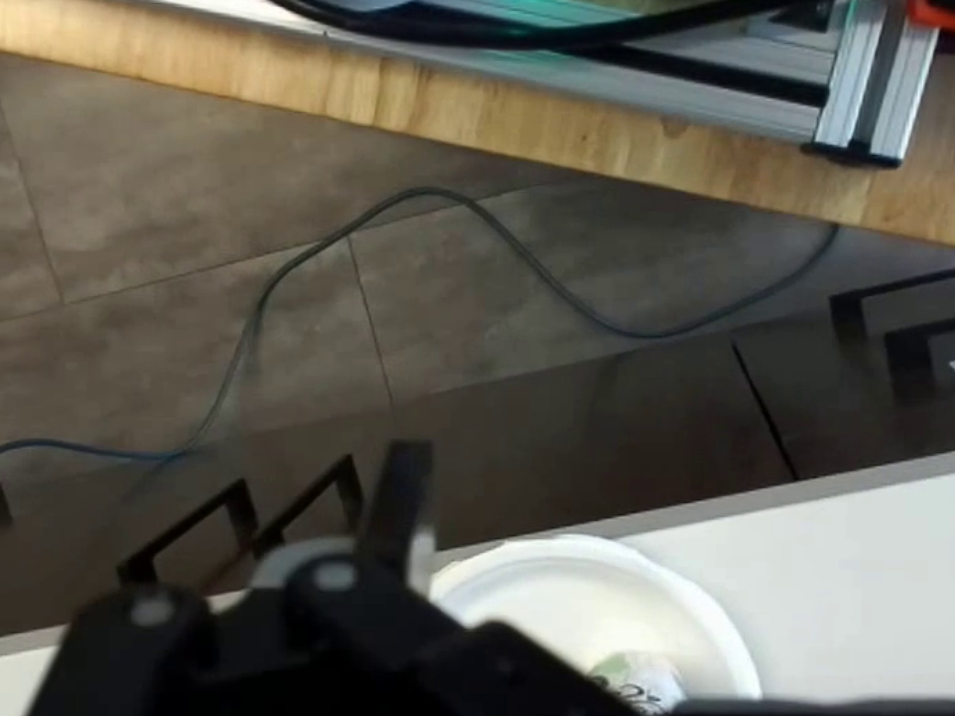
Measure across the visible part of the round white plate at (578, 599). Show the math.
Physical size ≈ 17.1 cm
Opposite edges: (482, 553), (760, 690)
Size in the image = √((760 - 482)² + (690 - 553)²) = 310 px
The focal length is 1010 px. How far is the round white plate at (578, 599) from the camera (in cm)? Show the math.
Distance from the camera = focal length · physical size / size in the image = 1010 · 17.1 / 310 = 55.7 cm
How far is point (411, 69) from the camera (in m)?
0.476
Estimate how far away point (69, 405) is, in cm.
156.6
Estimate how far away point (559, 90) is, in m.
0.457
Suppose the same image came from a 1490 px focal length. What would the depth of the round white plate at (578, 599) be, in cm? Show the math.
Distance from the camera = focal length · physical size / size in the image = 1490 · 17.1 / 310 = 82.2 cm
